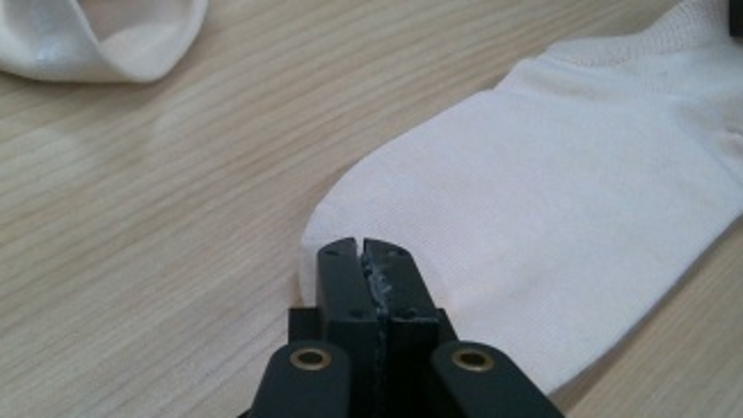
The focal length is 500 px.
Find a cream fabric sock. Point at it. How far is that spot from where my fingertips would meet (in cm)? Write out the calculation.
Where the fingertips would meet: at (353, 307), depth: about 11.4 cm
Cream fabric sock: at (558, 193), depth: about 15.0 cm
Forward = object depth - fingertip depth = 15.0 - 11.4 = 3.6 cm
Right of the fingertips: about 6.5 cm
Down from the fingertips: about -3.2 cm
Distance = sqrt(forward^2 + right^2 + down^2) = sqrt(3.6^2 + 6.5^2 + (-3.2)^2) = 8.1 cm
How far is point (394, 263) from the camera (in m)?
0.097
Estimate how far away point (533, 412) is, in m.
0.062
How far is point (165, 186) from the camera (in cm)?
14.8
